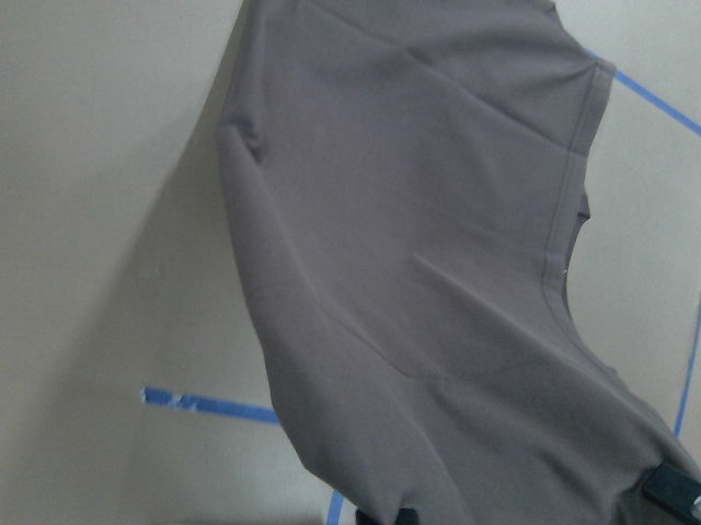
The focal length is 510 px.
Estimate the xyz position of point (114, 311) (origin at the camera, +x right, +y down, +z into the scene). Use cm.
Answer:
(-15.3, 3.0, 32.9)

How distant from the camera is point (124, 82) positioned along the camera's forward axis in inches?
12.97

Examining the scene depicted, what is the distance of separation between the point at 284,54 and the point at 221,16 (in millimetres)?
49

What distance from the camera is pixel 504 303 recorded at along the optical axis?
44.4cm

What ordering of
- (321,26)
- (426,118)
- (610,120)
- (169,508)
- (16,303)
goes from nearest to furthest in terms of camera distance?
(16,303) < (169,508) < (321,26) < (426,118) < (610,120)

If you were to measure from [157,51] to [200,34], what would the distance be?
0.107ft

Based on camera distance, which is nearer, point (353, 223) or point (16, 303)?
point (16, 303)

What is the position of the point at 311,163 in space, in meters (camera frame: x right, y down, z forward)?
(-0.030, -0.078, 0.387)

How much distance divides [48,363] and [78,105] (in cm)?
16.2

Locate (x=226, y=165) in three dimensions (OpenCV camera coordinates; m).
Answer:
(-0.084, -0.067, 0.344)

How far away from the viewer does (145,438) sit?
13.35 inches

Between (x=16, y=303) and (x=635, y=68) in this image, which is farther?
(x=635, y=68)

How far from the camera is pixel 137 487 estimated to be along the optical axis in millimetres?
338

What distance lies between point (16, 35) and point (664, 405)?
0.67m

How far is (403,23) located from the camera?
41.0cm

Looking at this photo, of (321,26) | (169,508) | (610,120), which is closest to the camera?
(169,508)

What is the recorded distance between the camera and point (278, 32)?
37.0 centimetres

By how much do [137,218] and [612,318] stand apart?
0.46 m

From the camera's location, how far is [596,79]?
1.651 feet

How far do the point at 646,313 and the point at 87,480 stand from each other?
538 mm

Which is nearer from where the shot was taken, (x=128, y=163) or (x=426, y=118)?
(x=128, y=163)

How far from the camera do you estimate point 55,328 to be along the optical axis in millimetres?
316

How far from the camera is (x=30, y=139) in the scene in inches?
12.14
